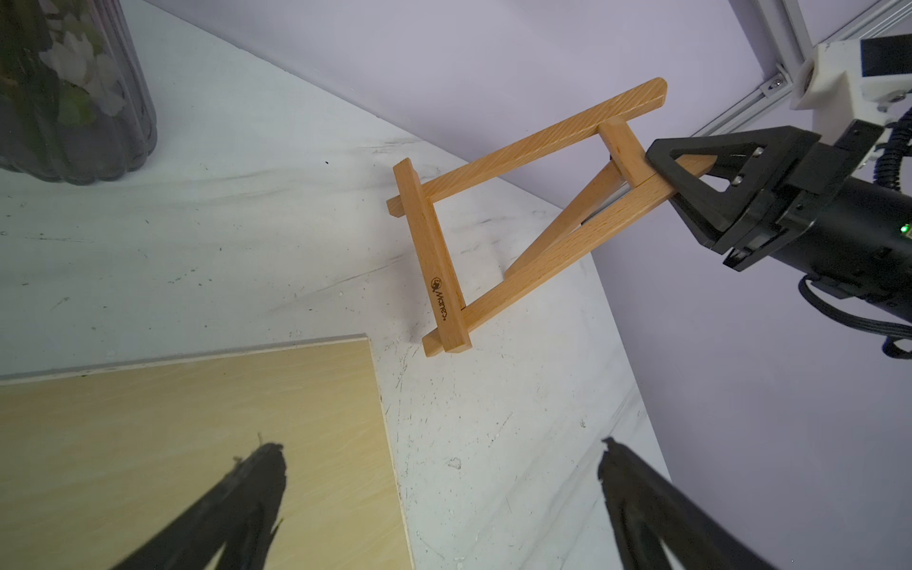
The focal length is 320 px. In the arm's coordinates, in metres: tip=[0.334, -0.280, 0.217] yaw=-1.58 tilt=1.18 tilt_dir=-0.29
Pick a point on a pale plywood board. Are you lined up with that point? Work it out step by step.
Pale plywood board: pixel (118, 444)
Going straight down, the gripper lands at: (290, 500)
Offset right in the picture ~ -0.104 m
Offset up in the picture ~ 0.023 m
Picture right, in the arm's axes = (cos(yaw), sin(yaw)) = (cos(-1.58), sin(-1.58)) = (-0.009, -1.000)
Picture up, in the arm's axes = (-sin(yaw), cos(yaw)) = (1.000, -0.009)
Move = offset right * picture right + offset up * picture up = -0.104 * (-0.009, -1.000) + 0.023 * (1.000, -0.009) = (0.024, 0.104) m
Target = tip + move = (0.334, -0.280) + (0.024, 0.104) = (0.358, -0.176) m
Length of the move = sqrt(0.024**2 + 0.104**2) = 0.107 m
Lined up (within 0.02 m)? 0.107 >= 0.02, so no
